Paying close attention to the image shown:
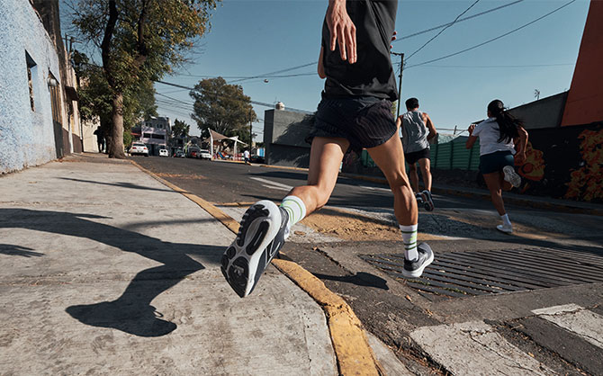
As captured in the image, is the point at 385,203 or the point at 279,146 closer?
the point at 385,203

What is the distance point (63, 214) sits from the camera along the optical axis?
2.30 m

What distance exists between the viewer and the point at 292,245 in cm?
232

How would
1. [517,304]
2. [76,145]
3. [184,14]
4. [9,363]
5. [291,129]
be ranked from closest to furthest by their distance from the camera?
[9,363], [517,304], [184,14], [76,145], [291,129]

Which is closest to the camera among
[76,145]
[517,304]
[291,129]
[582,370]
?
[582,370]

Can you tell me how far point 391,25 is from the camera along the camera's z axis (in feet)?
5.41

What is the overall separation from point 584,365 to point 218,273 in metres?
1.62

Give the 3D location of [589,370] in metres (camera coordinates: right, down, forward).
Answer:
(1.11, 0.70, 1.06)

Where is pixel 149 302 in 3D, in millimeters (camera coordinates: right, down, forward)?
(-617, 467, 1130)

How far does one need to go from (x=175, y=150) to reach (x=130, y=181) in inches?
1887

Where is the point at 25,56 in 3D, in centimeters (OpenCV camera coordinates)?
(-643, -308, 648)

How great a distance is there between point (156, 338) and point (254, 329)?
0.33 m

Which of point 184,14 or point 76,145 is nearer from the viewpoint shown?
point 184,14

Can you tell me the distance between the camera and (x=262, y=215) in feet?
3.60

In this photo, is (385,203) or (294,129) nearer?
(385,203)

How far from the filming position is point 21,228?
187cm

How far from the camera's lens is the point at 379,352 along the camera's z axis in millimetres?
1047

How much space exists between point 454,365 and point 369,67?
1.40 metres

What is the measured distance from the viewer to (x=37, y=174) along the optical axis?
5.07 m

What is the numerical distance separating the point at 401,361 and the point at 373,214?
300 centimetres

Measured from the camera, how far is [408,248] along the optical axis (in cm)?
175

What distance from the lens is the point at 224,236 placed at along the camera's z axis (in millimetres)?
2113

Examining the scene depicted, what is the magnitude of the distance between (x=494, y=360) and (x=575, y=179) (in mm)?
11370
